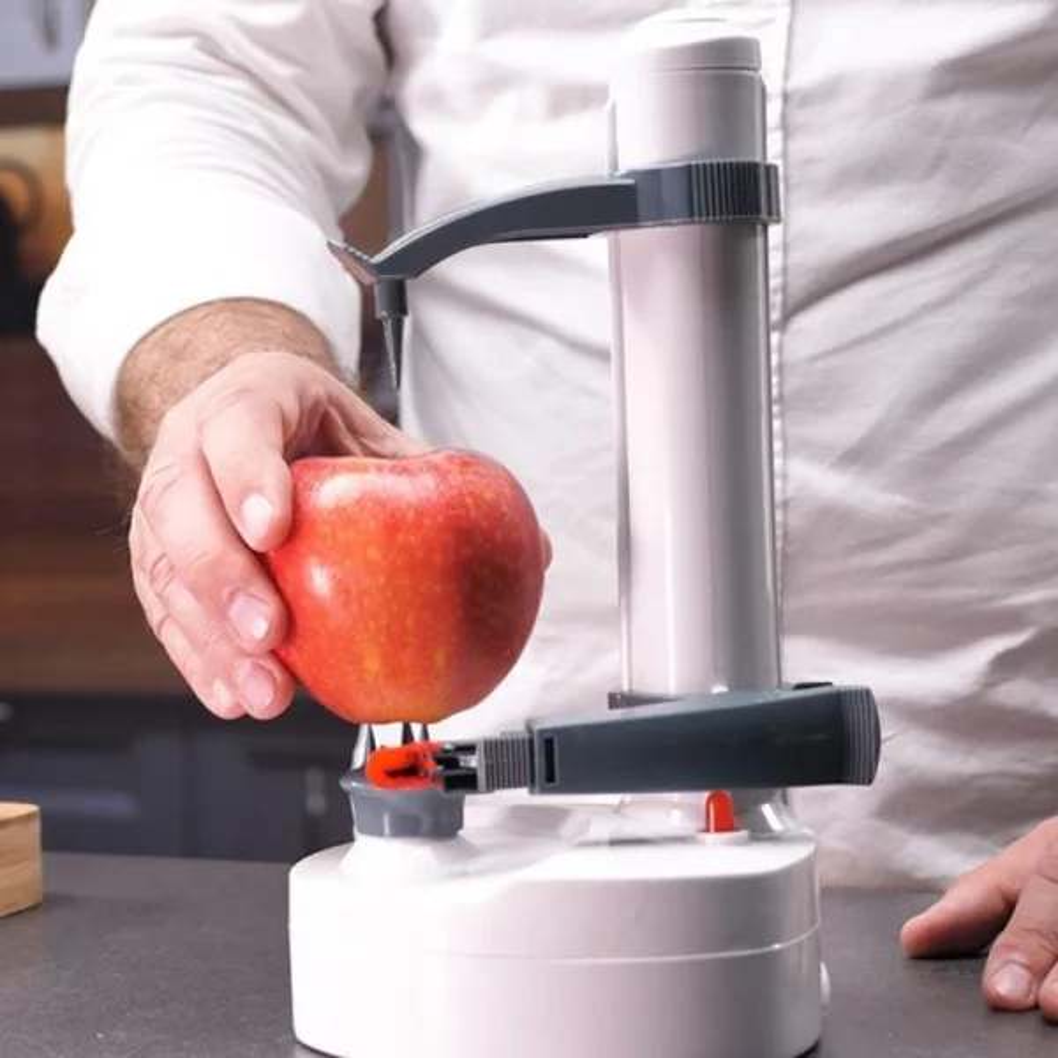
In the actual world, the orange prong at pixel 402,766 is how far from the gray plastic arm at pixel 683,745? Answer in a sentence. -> I get 8.0 centimetres.
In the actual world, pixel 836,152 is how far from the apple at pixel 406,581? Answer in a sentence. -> I get 37.6 centimetres.
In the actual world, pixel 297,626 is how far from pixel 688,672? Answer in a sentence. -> I get 11.8 centimetres.
